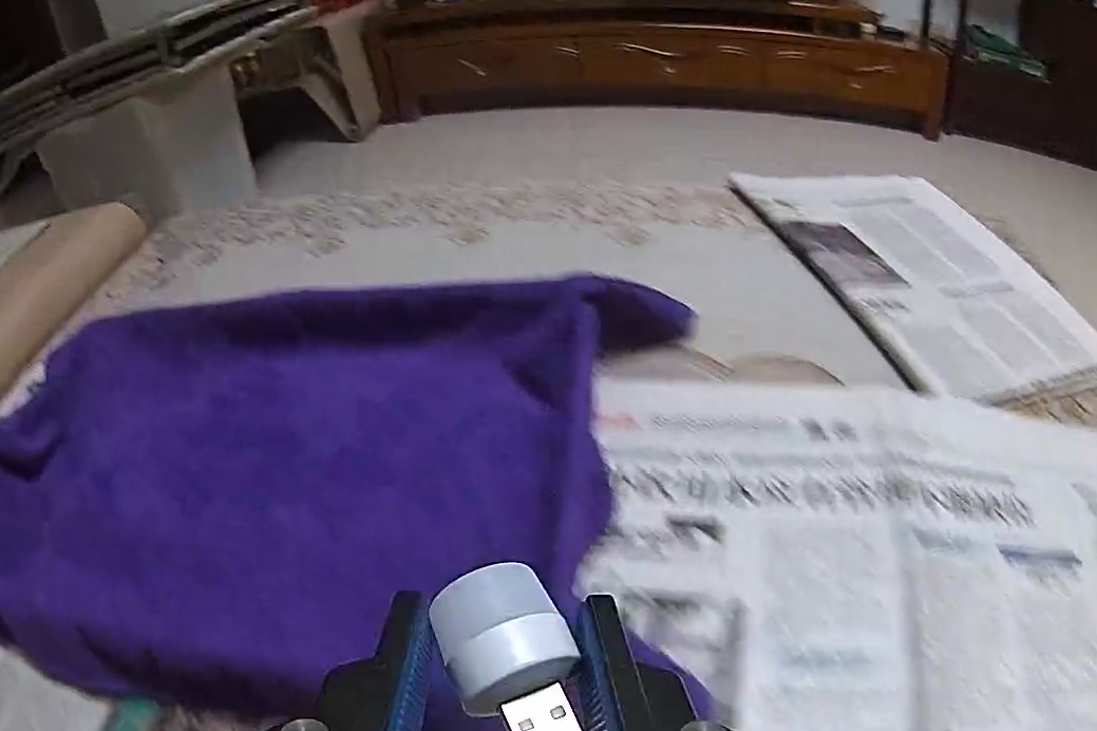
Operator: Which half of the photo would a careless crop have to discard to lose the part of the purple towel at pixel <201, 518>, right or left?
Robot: Left
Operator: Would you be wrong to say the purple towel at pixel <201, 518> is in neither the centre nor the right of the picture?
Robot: No
